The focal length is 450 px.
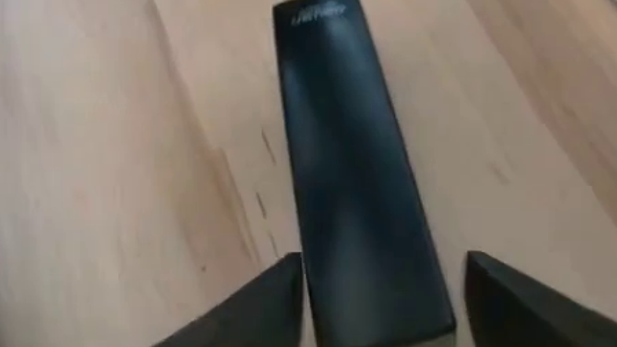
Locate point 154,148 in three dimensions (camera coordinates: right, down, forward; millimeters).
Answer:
(-58, -10, 177)

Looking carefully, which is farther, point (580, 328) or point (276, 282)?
point (276, 282)

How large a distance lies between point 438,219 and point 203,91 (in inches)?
4.07

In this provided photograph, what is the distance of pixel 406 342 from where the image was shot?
0.272 ft

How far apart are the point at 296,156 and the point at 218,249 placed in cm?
6.1

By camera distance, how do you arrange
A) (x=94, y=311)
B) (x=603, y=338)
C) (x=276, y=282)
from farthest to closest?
(x=94, y=311), (x=276, y=282), (x=603, y=338)

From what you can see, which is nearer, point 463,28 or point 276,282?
point 276,282

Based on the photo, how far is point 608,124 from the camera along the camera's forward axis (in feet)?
0.472

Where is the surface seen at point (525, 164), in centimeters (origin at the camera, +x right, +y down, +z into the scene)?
(7.3, -0.3, 14.5)

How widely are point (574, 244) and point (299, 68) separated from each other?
0.101 metres

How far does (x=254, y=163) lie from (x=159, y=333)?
67 millimetres

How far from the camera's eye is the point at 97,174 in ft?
0.585

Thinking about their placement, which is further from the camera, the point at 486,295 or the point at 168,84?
the point at 168,84

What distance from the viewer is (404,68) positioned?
167mm

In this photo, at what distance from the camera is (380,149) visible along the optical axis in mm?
107

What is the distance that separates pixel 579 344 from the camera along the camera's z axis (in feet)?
0.193

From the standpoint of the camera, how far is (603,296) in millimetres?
126

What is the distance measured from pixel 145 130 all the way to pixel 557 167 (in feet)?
0.498

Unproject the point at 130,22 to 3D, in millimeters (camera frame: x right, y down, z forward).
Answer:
(-76, -65, 202)

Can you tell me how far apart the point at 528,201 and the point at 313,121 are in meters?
0.078

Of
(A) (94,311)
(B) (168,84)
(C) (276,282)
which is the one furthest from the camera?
(B) (168,84)

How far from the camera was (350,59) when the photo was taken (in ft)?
0.406

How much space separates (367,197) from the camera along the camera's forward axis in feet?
0.331
